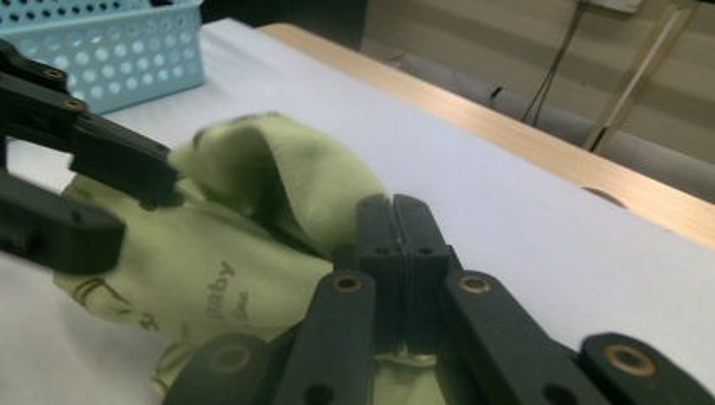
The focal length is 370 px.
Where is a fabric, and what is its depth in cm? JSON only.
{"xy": [228, 260], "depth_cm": 12.0}
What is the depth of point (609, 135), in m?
1.248
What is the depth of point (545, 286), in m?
0.232
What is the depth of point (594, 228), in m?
0.273
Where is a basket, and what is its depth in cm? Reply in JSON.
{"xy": [127, 51], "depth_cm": 32.6}
